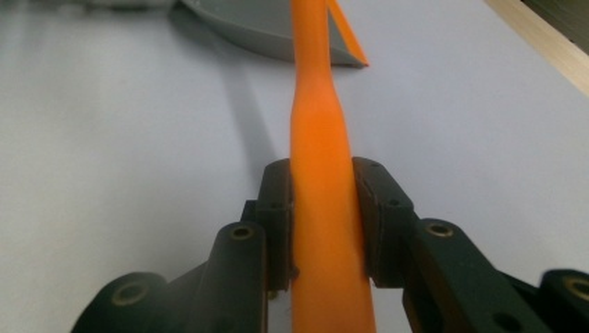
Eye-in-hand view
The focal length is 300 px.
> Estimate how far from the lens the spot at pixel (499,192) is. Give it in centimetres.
Roughly 18.7 cm.
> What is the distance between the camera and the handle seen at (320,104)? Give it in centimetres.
Roughly 9.9 cm.
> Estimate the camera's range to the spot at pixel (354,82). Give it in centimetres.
Roughly 23.2 cm.
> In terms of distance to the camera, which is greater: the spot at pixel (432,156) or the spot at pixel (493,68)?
The spot at pixel (493,68).
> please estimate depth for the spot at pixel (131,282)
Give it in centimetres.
Roughly 5.9 cm.
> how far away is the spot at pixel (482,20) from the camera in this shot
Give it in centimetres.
Roughly 31.0 cm.
